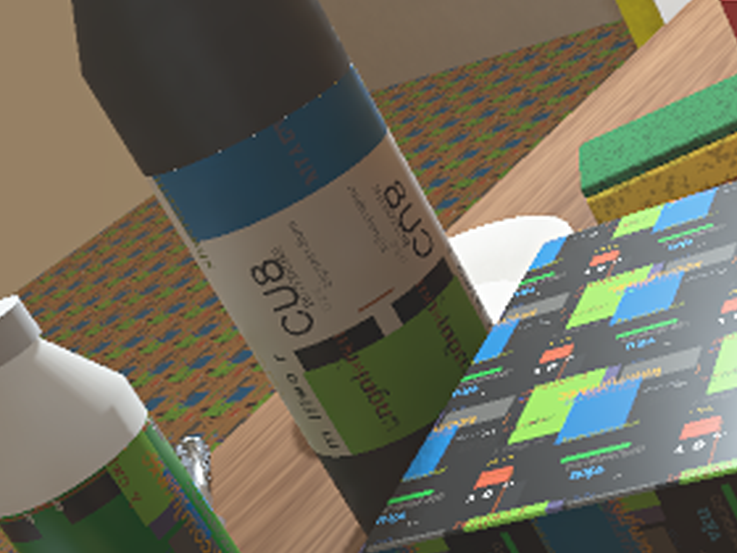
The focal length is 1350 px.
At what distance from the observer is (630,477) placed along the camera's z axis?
31.8cm

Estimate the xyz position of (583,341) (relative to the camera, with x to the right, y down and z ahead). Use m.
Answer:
(0.064, 0.019, 0.399)

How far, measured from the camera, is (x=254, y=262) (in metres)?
0.43

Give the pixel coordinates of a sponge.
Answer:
(680,151)

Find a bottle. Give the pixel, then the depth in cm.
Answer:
(96, 496), 44.2 cm

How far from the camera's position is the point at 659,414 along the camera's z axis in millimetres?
337

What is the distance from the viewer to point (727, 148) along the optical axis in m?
0.60

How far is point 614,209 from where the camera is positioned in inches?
24.41

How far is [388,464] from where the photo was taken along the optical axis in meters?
0.45

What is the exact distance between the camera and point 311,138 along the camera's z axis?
420 millimetres

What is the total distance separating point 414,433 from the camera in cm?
44.6
